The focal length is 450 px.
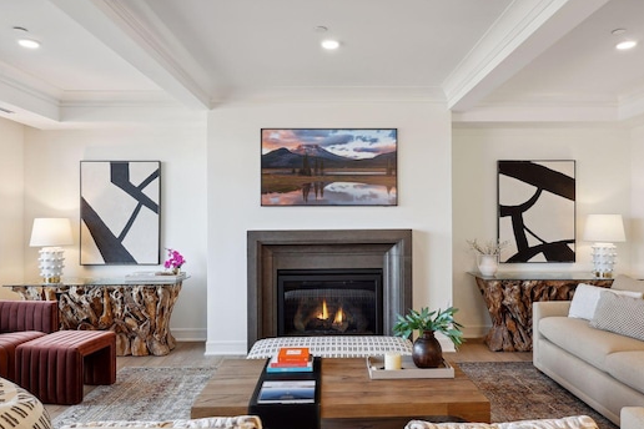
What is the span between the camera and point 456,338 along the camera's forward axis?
2.67 m

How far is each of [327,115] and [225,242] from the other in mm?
1570

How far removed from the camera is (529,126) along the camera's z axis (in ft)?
15.8

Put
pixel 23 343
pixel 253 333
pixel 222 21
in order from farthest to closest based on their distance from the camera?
pixel 253 333
pixel 23 343
pixel 222 21

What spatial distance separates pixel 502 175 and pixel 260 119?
2.66 m

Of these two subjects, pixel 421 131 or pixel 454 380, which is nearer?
pixel 454 380

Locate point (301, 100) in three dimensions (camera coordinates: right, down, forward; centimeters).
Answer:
(-19, -109, 435)

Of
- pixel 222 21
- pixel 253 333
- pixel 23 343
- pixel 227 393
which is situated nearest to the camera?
pixel 227 393

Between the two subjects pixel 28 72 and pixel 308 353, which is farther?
pixel 28 72

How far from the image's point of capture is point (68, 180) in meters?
4.98

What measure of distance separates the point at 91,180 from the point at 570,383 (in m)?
4.88

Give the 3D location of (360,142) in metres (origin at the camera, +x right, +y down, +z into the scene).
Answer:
(0.37, -0.69, 4.36)

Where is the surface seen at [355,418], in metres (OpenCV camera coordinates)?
(0.17, 1.04, 2.30)

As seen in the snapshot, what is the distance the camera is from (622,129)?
16.1ft

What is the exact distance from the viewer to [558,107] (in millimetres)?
4490

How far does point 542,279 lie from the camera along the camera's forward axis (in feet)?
14.3

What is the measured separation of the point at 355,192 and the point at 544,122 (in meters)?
2.11

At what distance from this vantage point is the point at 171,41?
313 centimetres

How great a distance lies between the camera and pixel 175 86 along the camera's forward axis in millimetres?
3627

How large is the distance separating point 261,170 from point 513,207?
2.74 m

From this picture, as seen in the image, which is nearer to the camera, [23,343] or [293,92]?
[23,343]

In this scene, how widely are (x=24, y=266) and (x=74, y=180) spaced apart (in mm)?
1066

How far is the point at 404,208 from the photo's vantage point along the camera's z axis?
437 centimetres
